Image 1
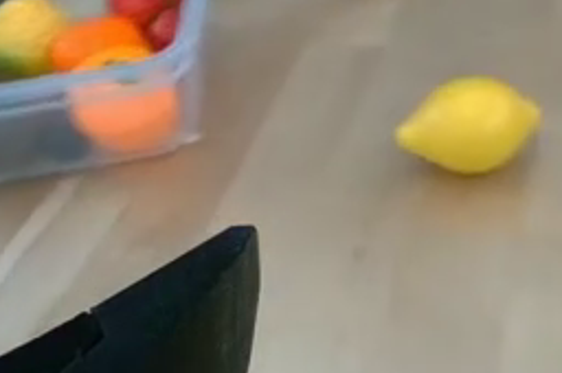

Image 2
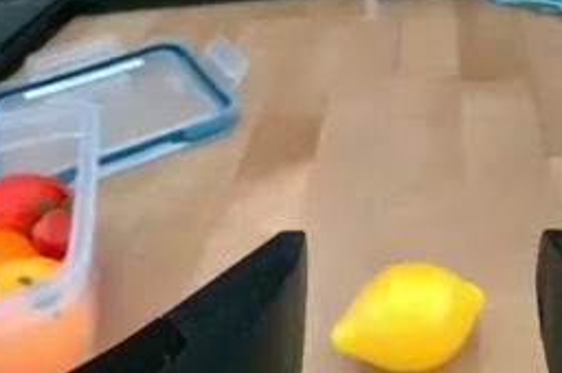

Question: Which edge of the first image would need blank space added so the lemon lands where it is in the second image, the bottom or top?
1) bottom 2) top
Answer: 2)

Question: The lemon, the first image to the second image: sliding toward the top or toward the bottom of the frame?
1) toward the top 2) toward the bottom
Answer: 2)

